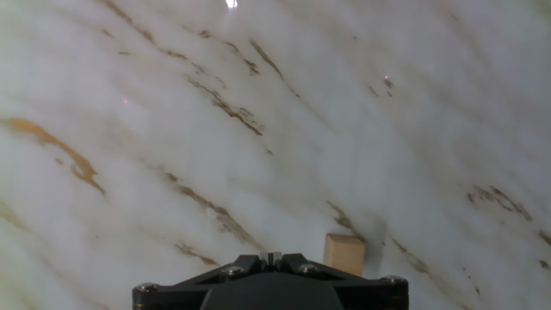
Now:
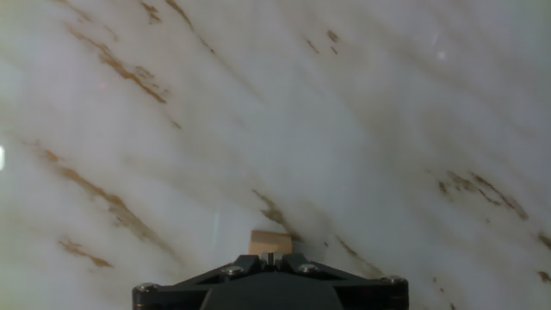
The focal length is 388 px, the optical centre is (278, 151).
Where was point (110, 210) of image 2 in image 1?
[217, 219]
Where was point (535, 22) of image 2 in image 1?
[536, 74]
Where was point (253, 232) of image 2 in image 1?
[327, 234]
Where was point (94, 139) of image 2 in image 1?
[206, 163]
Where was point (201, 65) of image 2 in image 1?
[288, 106]
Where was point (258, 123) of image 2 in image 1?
[332, 150]
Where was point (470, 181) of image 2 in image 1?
[490, 192]
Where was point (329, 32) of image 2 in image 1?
[385, 80]
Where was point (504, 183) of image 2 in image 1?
[514, 195]
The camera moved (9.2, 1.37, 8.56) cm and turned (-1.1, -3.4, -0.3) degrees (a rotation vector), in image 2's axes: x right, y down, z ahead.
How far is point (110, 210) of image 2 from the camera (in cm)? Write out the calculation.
Same point in image 1: (217, 219)
Lens distortion: small
Without the rotation = (217, 219) rotated by (1.1, 3.4, 0.3) degrees = (240, 211)
Parallax in x = 240 − 110 = 130 px
Pixels from centre = 240 − 278 = -38 px
Depth = (focal length × move right − pixels from centre × move ahead) / parallax = (388 × 9.2 − (-38) × 8.56) / 130 = (3569.6 − (-325.28)) / 130 = 3894.88 / 130 = 30.0 cm
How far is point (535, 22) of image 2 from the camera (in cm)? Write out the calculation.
Same point in image 1: (536, 74)
Lens distortion: small
Without the rotation = (536, 74) rotated by (1.1, 3.4, 0.3) degrees = (572, 64)
Parallax in y = 64 − 22 = 42 px
Pixels from centre = 64 − 151 = -87 px
Depth = (focal length × move down − pixels from centre × move ahead) / parallax = (388 × 1.37 − (-87) × 8.56) / 42 = (531.56 − (-744.72)) / 42 = 1276.28 / 42 = 30.4 cm
